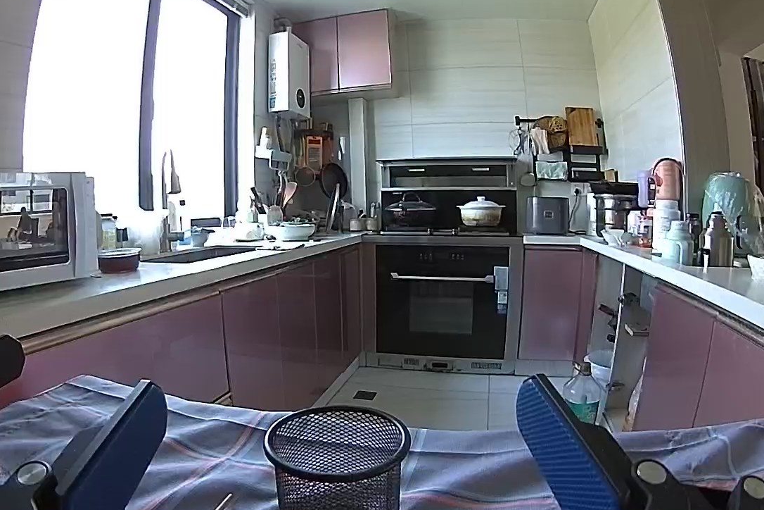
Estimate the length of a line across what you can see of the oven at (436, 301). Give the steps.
Actual size ~ 83.7 cm
Opposite edges: (375, 298), (520, 306)
Size in the image = sqrt((520 - 375)**2 + (306 - 298)**2) = 145 px
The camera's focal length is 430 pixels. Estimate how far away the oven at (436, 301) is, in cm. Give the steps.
Depth = focal length * actual size / size in the image = 430 * 83.7 / 145 = 248.2 cm
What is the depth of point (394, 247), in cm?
244.1
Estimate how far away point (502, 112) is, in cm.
264.2
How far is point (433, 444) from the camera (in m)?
0.39
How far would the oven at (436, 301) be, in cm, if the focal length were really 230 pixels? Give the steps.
Depth = focal length * actual size / size in the image = 230 * 83.7 / 145 = 132.8 cm
